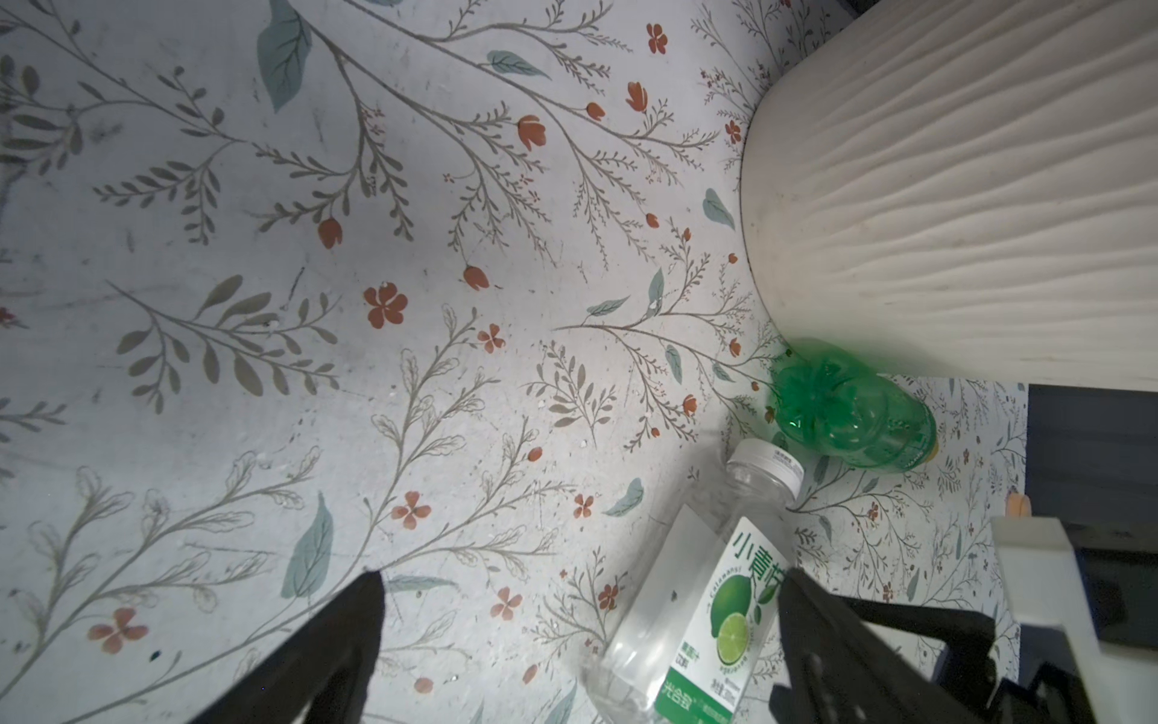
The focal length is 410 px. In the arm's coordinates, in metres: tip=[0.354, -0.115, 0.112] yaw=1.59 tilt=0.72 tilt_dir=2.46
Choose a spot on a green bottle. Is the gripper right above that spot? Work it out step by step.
Green bottle: pixel (858, 414)
Spot straight below the gripper: (464, 500)
Error right in the image: about 0.219 m
Error up in the image: about 0.032 m
Image right, in the arm's axes = (cos(yaw), sin(yaw)) = (cos(1.59), sin(1.59)) = (-0.019, 1.000)
Image up, in the arm's axes = (-sin(yaw), cos(yaw)) = (-1.000, -0.019)
Move = error right * image right + error up * image up = 0.219 * (-0.019, 1.000) + 0.032 * (-1.000, -0.019) = (-0.036, 0.218) m
New position = tip + move = (0.354, -0.115) + (-0.036, 0.218) = (0.318, 0.103) m
Length of the move = sqrt((-0.036)^2 + 0.218^2) = 0.221 m
Lined up (within 0.02 m)? 0.221 >= 0.02, so no
